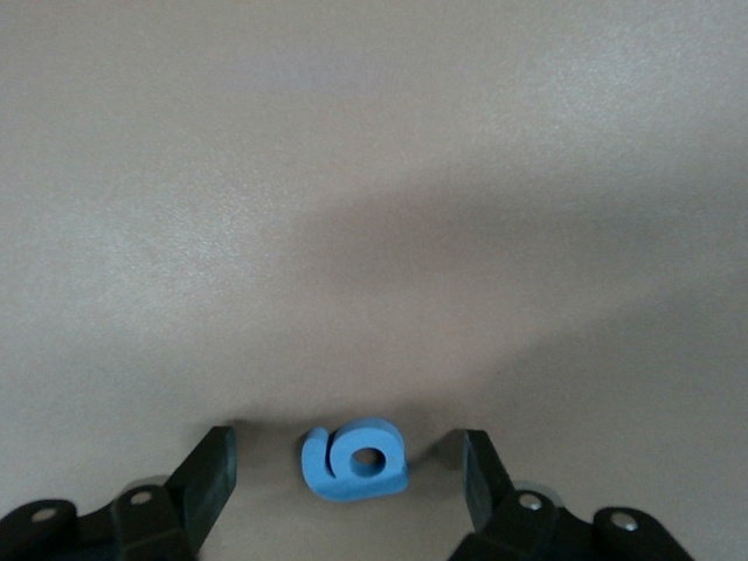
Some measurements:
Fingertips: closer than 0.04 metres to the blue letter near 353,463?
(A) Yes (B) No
(A)
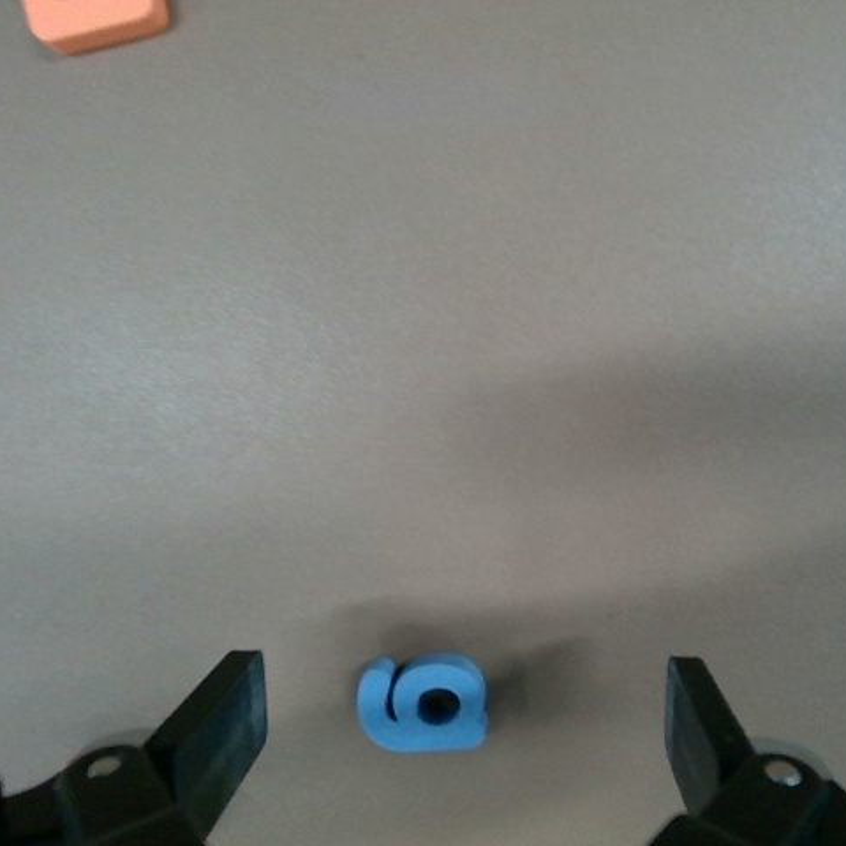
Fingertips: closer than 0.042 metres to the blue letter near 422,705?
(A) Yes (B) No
(A)
